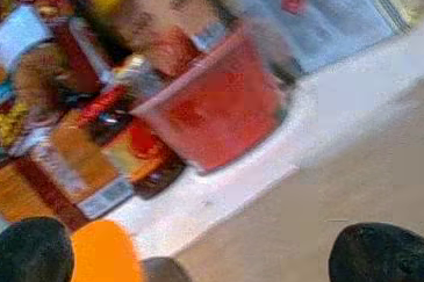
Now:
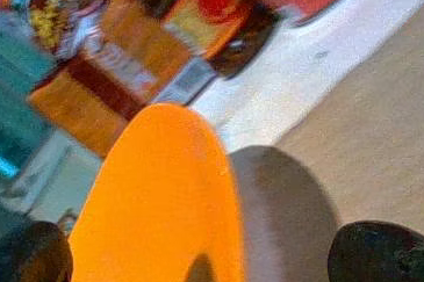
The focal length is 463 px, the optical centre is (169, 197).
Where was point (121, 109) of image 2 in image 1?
[53, 204]
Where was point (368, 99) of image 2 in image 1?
[225, 244]
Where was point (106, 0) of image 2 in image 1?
[59, 120]
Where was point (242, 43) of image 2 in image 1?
[158, 177]
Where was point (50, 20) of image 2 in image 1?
[10, 124]
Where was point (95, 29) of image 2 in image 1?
[46, 139]
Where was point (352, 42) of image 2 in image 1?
[227, 201]
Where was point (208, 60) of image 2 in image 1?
[131, 183]
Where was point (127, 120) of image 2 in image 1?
[56, 214]
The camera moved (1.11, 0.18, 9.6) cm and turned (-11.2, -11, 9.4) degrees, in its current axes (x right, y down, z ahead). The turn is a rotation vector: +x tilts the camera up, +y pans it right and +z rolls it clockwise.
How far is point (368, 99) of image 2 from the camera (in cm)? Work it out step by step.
In image 1: (225, 244)
Lens distortion: small
Without the rotation = (225, 244) rotated by (11.2, 11, -9.4) degrees = (318, 136)
Shift in x = 318 - 368 = -50 px
Pixels from centre = 318 - 169 = 149 px
Depth = (focal length · move right - pixels from centre · move ahead) / shift = (463 · 1.11 - 149 · 9.6) / (-50) = (513.93 - 1430.4) / (-50) = -916.47 / (-50) = 18.3 cm
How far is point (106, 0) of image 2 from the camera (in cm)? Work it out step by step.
In image 1: (59, 120)
Lens distortion: small
Without the rotation = (59, 120) rotated by (11.2, 11, -9.4) degrees = (128, 39)
Shift in y = 39 - 0 = 39 px
Pixels from centre = 39 - 197 = -158 px
Depth = (focal length · move down - pixels from centre · move ahead) / shift = (463 · 0.18 - (-158) · 9.6) / 39 = (83.34 - (-1516.8)) / 39 = 1600.14 / 39 = 41.0 cm
